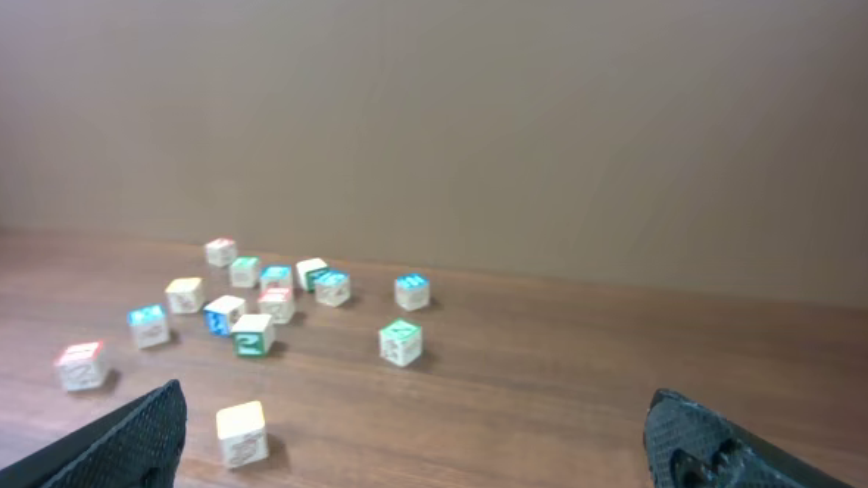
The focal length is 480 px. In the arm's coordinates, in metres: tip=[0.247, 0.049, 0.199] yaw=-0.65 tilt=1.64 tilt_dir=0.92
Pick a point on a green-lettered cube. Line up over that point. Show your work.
Green-lettered cube: at (252, 332)
Going straight down, the gripper lands: below the picture
Gap right in the picture ≈ -0.159 m
Gap up in the picture ≈ 0.318 m
Picture right, in the arm's axes = (cos(yaw), sin(yaw)) = (cos(-0.65), sin(-0.65)) = (0.796, -0.605)
Picture up, in the arm's axes = (-sin(yaw), cos(yaw)) = (0.605, 0.796)
Move = gap right × picture right + gap up × picture up = -0.159 × (0.796, -0.605) + 0.318 × (0.605, 0.796) = (0.066, 0.349) m
New position = tip + move = (0.247, 0.049) + (0.066, 0.349) = (0.313, 0.398) m
Length of the move = √(0.066² + 0.349²) = 0.355 m
Lined up to begin with (within 0.02 m)? 0.355 ≥ 0.02, so no
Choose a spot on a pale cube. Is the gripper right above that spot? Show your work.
Pale cube: at (239, 421)
Going straight down, the gripper lands: below the picture
Gap right in the picture ≈ -0.127 m
Gap up in the picture ≈ 0.194 m
Picture right, in the arm's axes = (cos(yaw), sin(yaw)) = (cos(-0.65), sin(-0.65)) = (0.796, -0.605)
Picture up, in the arm's axes = (-sin(yaw), cos(yaw)) = (0.605, 0.796)
Move = gap right × picture right + gap up × picture up = -0.127 × (0.796, -0.605) + 0.194 × (0.605, 0.796) = (0.016, 0.231) m
New position = tip + move = (0.247, 0.049) + (0.016, 0.231) = (0.263, 0.280) m
Length of the move = √(0.016² + 0.231²) = 0.232 m
Lined up (within 0.02 m)? 0.232 ≥ 0.02, so no
